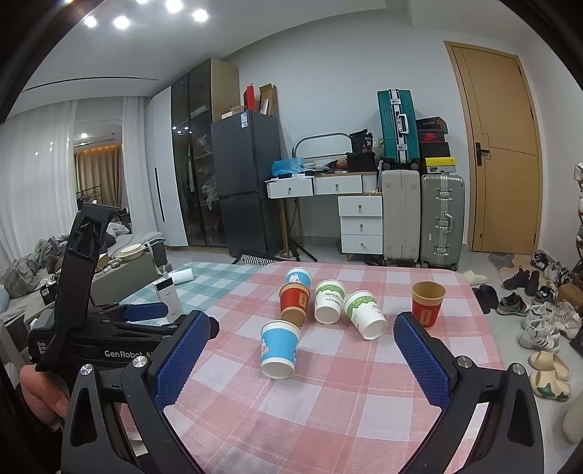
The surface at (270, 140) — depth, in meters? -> Looks like 2.08 metres.
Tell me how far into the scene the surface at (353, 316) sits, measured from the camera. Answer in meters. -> It's roughly 0.42 metres from the lens.
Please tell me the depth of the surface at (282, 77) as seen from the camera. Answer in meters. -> The camera is 1.98 metres from the surface at (282, 77).
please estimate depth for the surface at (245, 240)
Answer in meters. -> Close to 2.24 metres.
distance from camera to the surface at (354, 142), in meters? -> Estimated at 1.59 metres.
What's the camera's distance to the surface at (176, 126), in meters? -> Its depth is about 2.25 metres.
